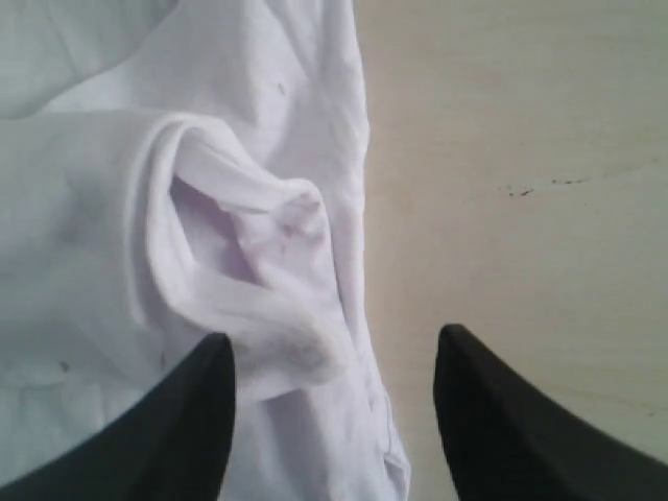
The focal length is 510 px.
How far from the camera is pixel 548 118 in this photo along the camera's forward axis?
0.18 metres

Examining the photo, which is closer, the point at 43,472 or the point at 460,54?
the point at 43,472

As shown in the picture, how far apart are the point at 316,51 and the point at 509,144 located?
0.08 meters

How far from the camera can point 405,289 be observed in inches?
7.32

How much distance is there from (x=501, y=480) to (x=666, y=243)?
12.8 cm

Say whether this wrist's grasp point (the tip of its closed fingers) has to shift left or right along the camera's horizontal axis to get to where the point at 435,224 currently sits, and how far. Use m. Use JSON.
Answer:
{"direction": "right", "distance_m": 0.035}

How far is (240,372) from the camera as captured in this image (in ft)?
0.49

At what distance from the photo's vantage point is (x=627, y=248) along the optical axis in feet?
0.57

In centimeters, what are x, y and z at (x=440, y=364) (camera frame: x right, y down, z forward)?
(2.4, 3.0, 11.2)

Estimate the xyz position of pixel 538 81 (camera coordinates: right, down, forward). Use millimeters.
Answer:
(71, -51, 179)

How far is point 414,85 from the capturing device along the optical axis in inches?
7.33

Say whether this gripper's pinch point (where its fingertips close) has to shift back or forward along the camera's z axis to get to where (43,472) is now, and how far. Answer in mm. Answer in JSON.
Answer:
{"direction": "back", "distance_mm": 53}

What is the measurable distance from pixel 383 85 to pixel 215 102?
0.06 m

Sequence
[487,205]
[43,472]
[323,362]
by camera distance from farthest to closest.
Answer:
[487,205] → [323,362] → [43,472]

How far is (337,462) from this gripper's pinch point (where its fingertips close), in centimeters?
5.8

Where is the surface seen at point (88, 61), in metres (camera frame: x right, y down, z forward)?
(-0.098, -0.068, 0.209)

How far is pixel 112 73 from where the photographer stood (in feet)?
0.68

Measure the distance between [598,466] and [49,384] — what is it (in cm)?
18.5

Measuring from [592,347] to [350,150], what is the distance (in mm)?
106

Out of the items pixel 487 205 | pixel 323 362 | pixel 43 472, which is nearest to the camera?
pixel 43 472

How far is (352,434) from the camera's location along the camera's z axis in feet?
0.54

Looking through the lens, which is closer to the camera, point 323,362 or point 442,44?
point 323,362

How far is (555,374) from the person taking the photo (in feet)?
0.58

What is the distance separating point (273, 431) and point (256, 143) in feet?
0.33

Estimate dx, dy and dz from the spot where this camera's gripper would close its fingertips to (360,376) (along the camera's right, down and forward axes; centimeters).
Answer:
(0.8, 1.6, 5.3)

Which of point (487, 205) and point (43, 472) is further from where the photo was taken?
point (487, 205)

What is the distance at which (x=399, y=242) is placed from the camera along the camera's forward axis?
18.7 centimetres
